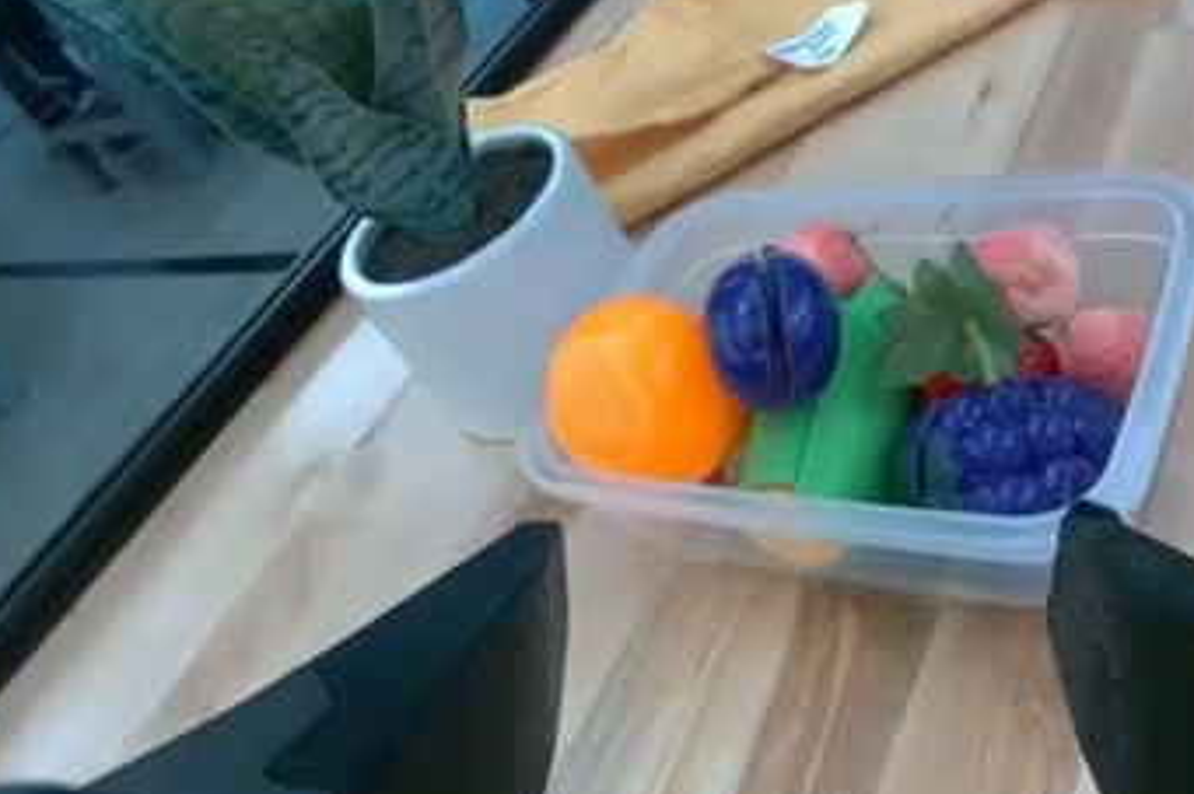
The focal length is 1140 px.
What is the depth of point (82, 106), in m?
3.553
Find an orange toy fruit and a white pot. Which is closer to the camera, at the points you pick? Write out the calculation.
Orange toy fruit: pixel (639, 407), depth ≈ 29.5 cm
White pot: pixel (477, 320), depth ≈ 37.9 cm
Compare the depths: 29.5 < 37.9
Closer to the camera: orange toy fruit
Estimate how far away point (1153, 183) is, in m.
0.290
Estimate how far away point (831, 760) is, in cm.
27.5
